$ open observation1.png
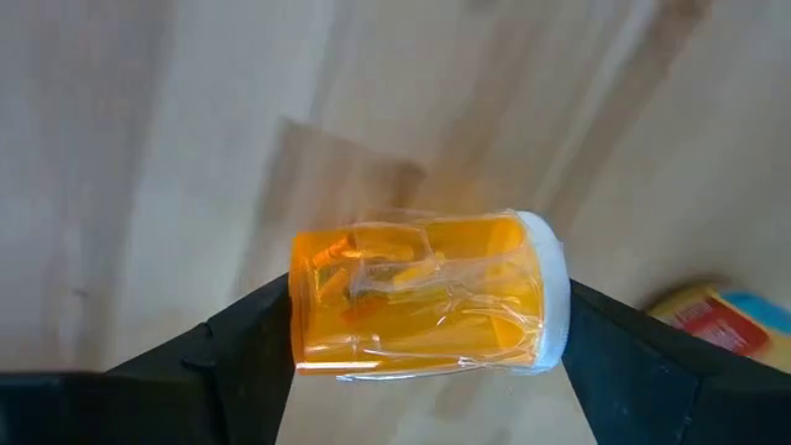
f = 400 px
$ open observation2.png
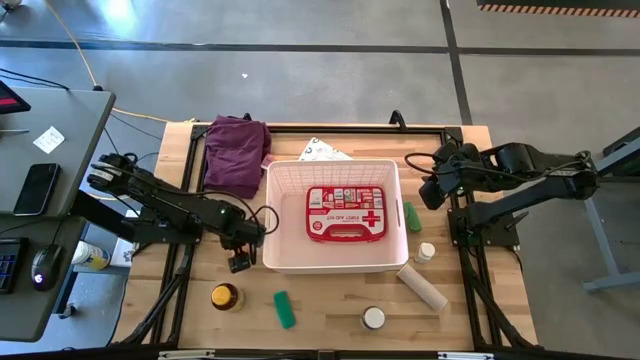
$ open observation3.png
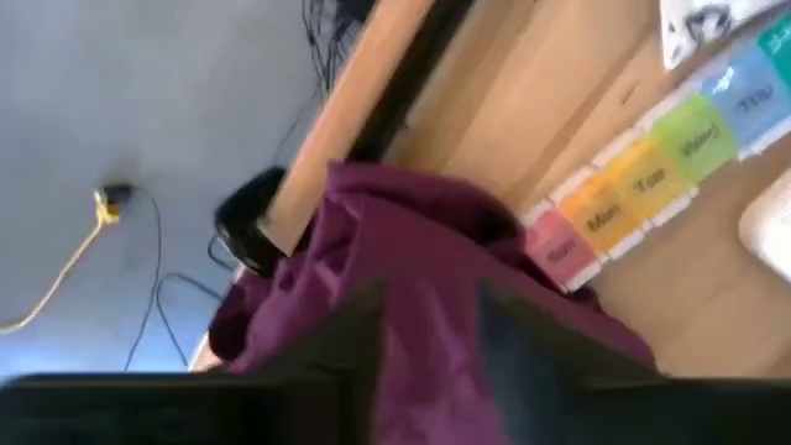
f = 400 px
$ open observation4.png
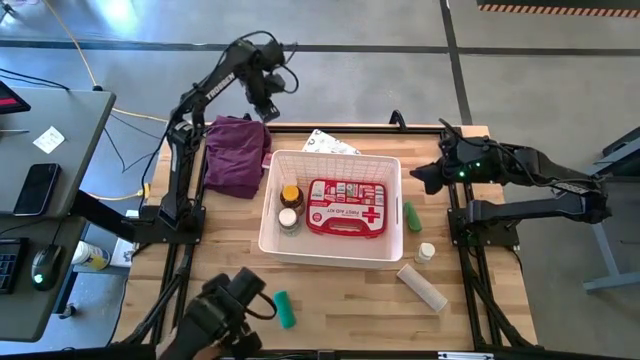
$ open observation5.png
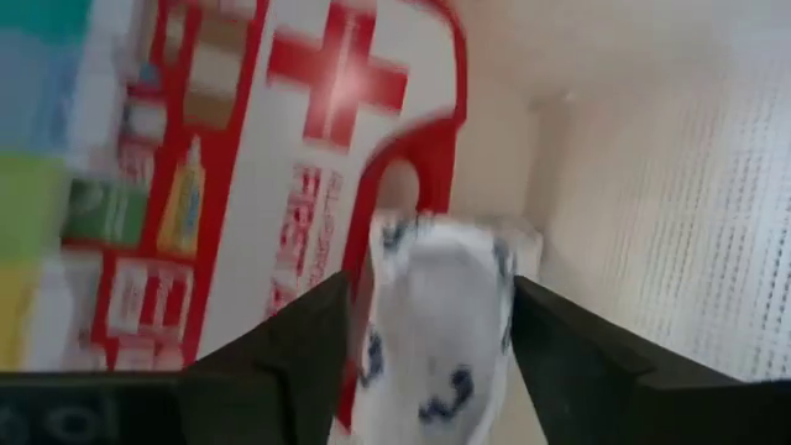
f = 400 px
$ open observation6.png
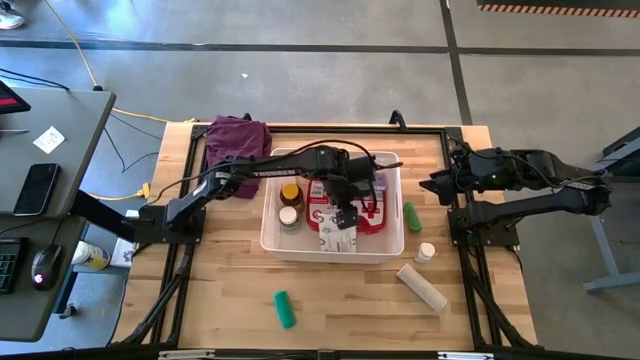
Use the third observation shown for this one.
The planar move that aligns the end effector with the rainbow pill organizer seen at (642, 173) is 12.8 cm to the right and 0.6 cm up.
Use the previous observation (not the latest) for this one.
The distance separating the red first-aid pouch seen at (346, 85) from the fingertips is 9.3 cm.
